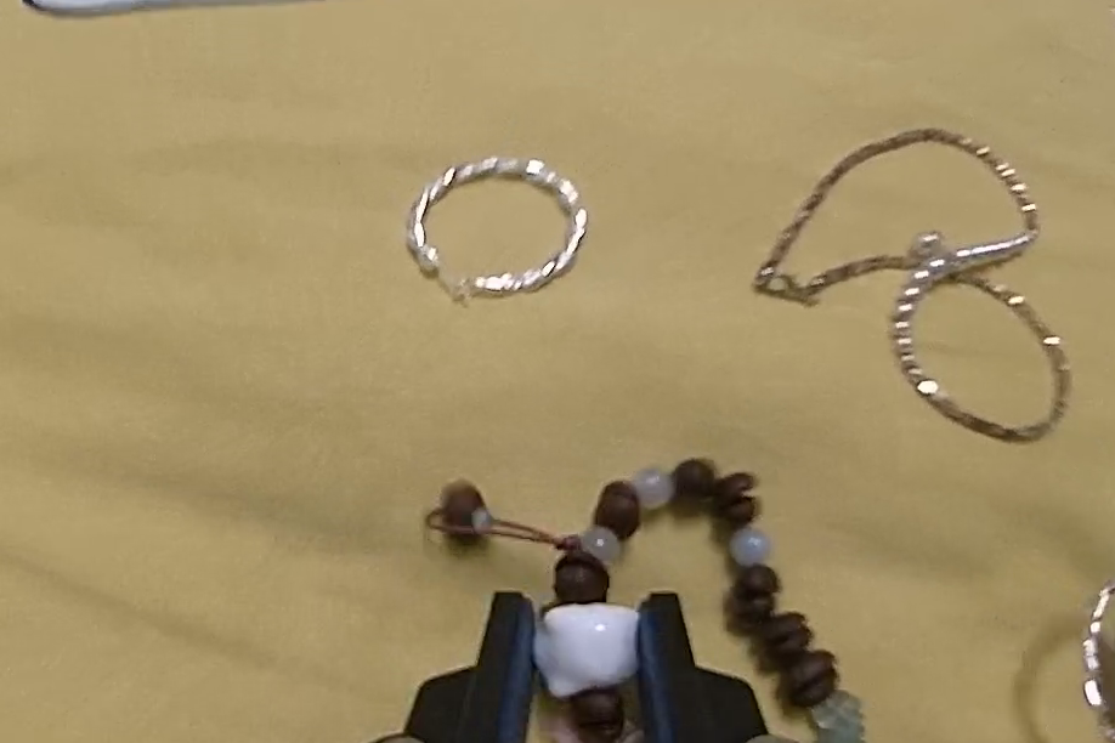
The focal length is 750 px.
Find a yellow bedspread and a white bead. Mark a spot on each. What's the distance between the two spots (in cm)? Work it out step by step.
Yellow bedspread: at (54, 398), depth ≈ 13.8 cm
White bead: at (587, 645), depth ≈ 10.9 cm
Difference in the image plane ≈ 12.7 cm
Depth difference = 13.8 - 10.9 = 2.9 cm
Distance = sqrt(difference in the image plane^2 + depth difference^2) = sqrt(12.7^2 + 2.9^2) = 13.0 cm
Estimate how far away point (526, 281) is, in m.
0.162
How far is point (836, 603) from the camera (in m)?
0.138
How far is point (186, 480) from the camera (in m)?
0.134
